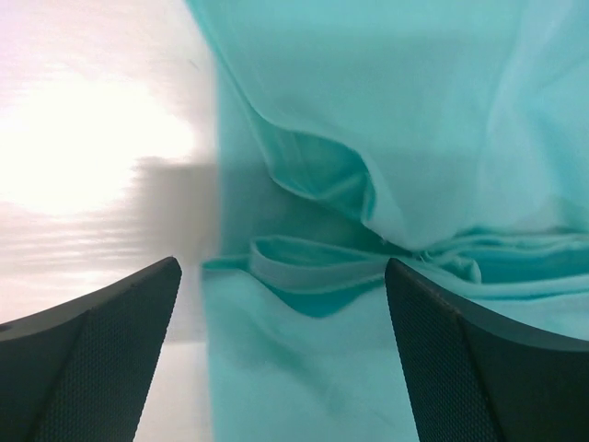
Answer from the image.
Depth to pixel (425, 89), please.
It's 0.164 metres away.
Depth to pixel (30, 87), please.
It's 0.141 metres away.
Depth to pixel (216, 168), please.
It's 0.161 metres away.
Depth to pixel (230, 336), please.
It's 0.179 metres away.
